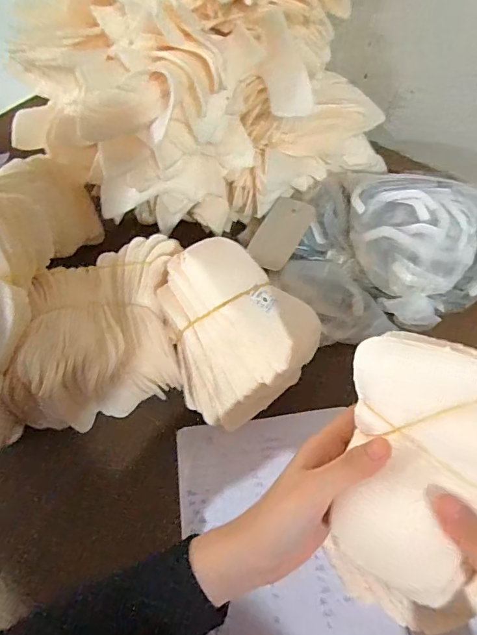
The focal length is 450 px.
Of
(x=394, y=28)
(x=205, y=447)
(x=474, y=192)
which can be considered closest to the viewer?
(x=205, y=447)

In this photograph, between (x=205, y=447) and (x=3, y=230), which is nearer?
(x=3, y=230)

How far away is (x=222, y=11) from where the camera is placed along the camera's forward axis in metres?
0.439

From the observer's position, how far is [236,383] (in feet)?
1.263

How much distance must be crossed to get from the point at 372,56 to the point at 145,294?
0.459 m

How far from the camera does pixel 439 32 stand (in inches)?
21.03

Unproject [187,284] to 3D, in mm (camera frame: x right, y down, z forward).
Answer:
(-44, -28, 389)

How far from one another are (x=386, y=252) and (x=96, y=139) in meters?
0.316

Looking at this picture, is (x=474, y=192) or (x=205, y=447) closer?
(x=205, y=447)

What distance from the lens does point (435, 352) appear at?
10.70 inches

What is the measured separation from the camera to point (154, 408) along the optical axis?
0.452m

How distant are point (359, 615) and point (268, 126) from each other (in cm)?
46.9

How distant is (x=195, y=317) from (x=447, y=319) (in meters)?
0.333

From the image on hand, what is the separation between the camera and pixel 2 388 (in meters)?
0.359

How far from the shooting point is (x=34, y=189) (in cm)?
44.8

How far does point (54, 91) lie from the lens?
18.78 inches

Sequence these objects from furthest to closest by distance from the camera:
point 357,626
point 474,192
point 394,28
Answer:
point 394,28
point 474,192
point 357,626

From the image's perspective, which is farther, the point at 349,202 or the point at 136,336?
the point at 349,202

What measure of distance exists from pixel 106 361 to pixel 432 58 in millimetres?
534

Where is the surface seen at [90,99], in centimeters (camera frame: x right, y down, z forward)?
(-13.3, -19.7, 40.3)

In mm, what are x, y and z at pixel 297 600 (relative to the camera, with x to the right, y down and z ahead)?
(48, 232, 367)

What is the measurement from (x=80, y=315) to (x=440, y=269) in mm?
366

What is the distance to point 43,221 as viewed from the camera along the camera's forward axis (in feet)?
1.476
